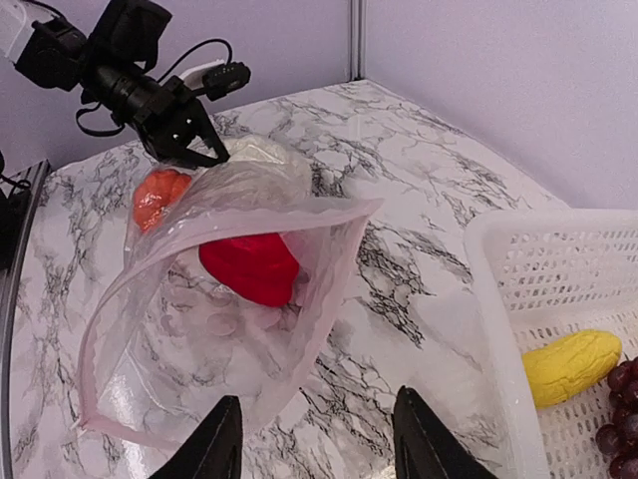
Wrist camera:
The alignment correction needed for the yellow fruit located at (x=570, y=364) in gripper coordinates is 19 centimetres right and 8 centimetres down.
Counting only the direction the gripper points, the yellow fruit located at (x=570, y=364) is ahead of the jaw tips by 6 centimetres.
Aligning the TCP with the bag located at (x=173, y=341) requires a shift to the left.
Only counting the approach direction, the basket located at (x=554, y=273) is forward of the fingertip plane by 14 centimetres.
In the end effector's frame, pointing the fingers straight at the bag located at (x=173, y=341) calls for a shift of 12 centimetres left and 12 centimetres down.
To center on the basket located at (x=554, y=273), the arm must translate right.
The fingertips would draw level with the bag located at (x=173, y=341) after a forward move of 15 centimetres.
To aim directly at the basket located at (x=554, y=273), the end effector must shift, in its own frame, down.
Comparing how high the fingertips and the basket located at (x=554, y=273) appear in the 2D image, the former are lower.
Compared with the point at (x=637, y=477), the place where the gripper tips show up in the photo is higher.
